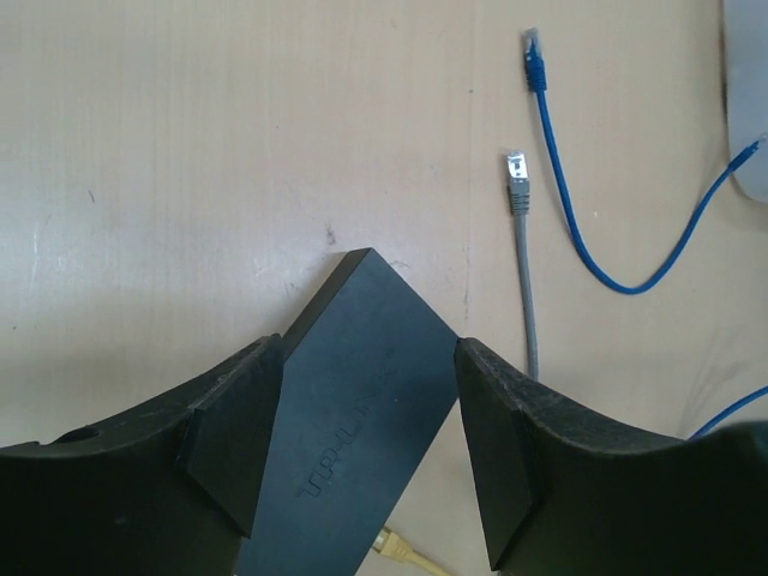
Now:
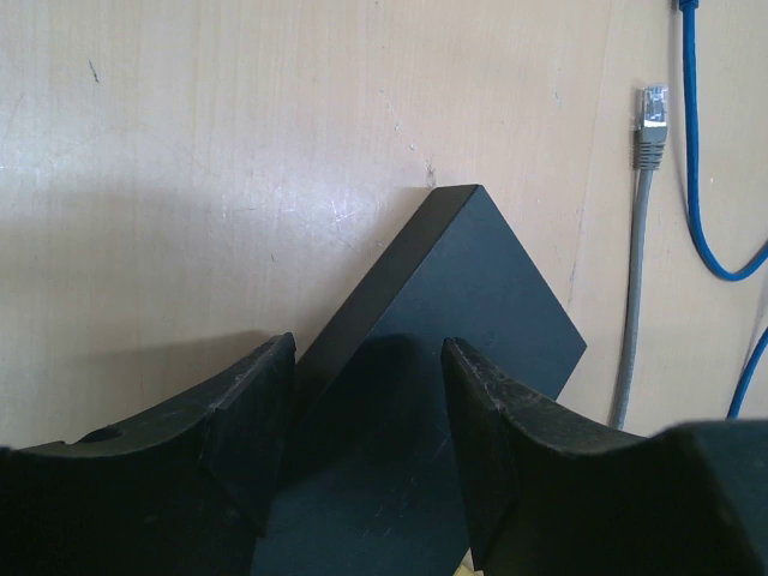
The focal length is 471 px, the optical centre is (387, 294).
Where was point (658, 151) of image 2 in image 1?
[525, 200]
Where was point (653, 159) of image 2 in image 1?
[523, 206]
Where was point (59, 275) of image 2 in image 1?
[73, 320]
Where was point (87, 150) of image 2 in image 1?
[88, 242]
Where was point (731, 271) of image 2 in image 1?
[631, 286]
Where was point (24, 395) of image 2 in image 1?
[52, 397]
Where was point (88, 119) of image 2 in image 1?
[88, 224]
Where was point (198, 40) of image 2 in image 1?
[156, 168]
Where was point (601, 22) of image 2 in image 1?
[463, 110]
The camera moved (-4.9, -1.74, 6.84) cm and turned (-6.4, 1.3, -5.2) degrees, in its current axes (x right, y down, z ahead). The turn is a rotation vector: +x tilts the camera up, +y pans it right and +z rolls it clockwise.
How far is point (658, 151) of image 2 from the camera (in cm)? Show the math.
In image 1: (525, 200)
Lens distortion: small
Without the rotation = (525, 200) rotated by (6.4, -1.3, 5.2) degrees = (528, 158)
Parallax in x = 528 - 658 = -130 px
Pixels from centre = 528 - 387 = 141 px
Depth = (focal length × move right - pixels from centre × move ahead) / parallax = (471 × (-4.9) - 141 × 6.84) / (-130) = (-2307.9 - 964.44) / (-130) = -3272.34 / (-130) = 25.2 cm
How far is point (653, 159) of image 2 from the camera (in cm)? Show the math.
In image 1: (523, 206)
Lens distortion: small
Without the rotation = (523, 206) rotated by (6.4, -1.3, 5.2) degrees = (525, 164)
Parallax in x = 525 - 653 = -128 px
Pixels from centre = 525 - 387 = 138 px
Depth = (focal length × move right - pixels from centre × move ahead) / parallax = (471 × (-4.9) - 138 × 6.84) / (-128) = (-2307.9 - 943.92) / (-128) = -3251.82 / (-128) = 25.4 cm
